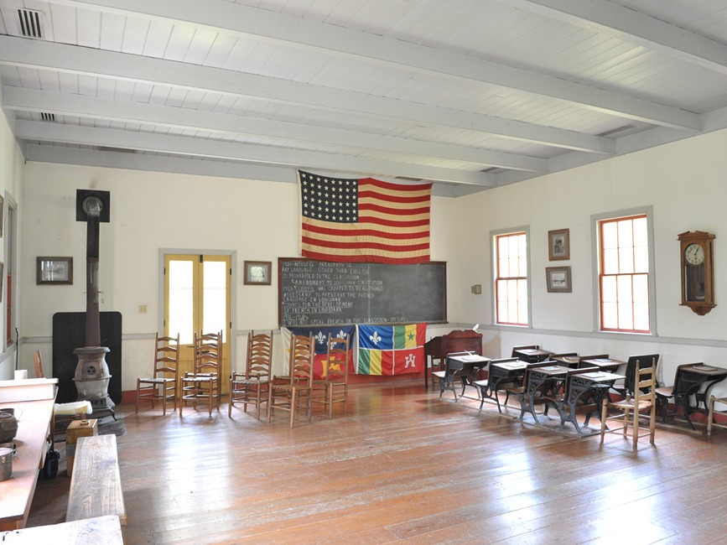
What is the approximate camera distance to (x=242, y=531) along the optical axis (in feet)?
11.7

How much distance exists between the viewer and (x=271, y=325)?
28.1 feet

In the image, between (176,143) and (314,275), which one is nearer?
(176,143)

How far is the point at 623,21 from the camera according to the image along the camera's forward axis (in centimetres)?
402

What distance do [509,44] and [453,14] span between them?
76 centimetres

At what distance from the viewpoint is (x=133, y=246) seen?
7.74m

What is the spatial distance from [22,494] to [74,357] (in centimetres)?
538

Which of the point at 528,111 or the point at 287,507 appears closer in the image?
the point at 287,507

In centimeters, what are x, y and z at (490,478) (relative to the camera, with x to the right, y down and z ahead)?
(105, 170, 458)

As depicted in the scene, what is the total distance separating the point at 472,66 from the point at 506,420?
13.2ft

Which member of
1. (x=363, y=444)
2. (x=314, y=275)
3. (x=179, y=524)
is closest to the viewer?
(x=179, y=524)

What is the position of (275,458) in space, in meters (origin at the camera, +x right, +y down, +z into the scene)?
(-0.82, 1.73, 5.12)

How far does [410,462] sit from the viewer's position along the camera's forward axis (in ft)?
16.4

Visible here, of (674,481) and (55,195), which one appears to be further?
(55,195)

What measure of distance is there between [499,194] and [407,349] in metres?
3.06

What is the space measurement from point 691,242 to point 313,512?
5.38 meters

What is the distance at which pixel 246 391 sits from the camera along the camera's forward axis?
731 cm

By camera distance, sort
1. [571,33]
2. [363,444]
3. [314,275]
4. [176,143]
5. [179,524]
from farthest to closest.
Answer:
[314,275] > [176,143] > [363,444] > [571,33] > [179,524]

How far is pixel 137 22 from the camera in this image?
4135 millimetres

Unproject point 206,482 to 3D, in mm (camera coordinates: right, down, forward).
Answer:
(-1283, 1717, 4476)

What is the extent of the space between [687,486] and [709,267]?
118 inches

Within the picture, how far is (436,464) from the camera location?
16.3 ft

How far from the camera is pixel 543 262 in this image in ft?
28.0
